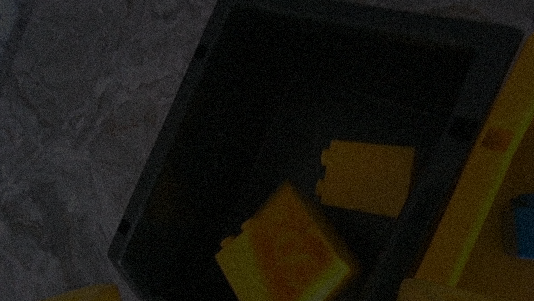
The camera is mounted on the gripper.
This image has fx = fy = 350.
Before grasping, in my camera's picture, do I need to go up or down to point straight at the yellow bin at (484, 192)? up
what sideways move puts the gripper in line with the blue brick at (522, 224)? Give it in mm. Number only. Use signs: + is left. -105
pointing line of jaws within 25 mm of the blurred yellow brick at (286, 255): no
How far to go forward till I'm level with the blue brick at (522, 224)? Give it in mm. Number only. 45
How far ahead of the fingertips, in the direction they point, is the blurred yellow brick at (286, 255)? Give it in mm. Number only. 59
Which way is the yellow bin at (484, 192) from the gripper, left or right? right
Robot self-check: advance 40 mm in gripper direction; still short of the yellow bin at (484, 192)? no
